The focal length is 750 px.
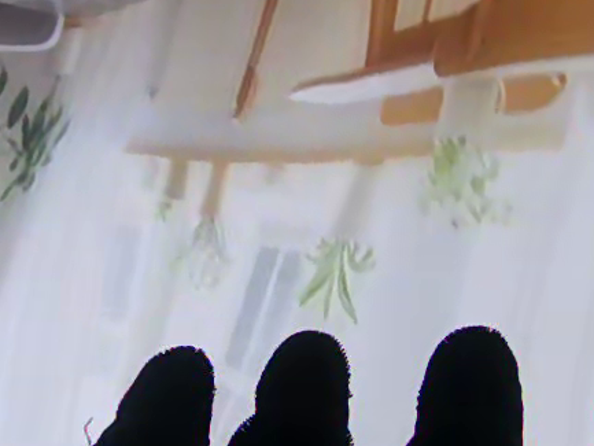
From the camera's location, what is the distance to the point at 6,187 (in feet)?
3.131

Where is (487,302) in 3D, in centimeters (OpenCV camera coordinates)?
(9.6, 4.0, 38.8)

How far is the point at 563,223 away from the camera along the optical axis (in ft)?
1.208

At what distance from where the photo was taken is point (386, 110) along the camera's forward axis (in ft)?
1.655

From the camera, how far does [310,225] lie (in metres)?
0.538

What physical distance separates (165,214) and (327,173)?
0.724 ft

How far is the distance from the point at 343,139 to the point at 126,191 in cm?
30.2

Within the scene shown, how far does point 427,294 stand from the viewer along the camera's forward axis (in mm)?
420

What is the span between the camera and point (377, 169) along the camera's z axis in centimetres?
49.3

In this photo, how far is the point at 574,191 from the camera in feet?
1.206

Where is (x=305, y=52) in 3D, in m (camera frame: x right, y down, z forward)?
(0.006, -0.137, 0.602)

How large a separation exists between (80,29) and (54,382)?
16.83 inches

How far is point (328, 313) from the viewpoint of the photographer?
48.4 centimetres

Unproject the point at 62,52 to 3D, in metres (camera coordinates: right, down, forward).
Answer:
(-0.298, -0.216, 0.930)

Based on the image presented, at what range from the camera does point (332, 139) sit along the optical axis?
54.8 centimetres

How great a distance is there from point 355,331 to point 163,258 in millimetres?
288
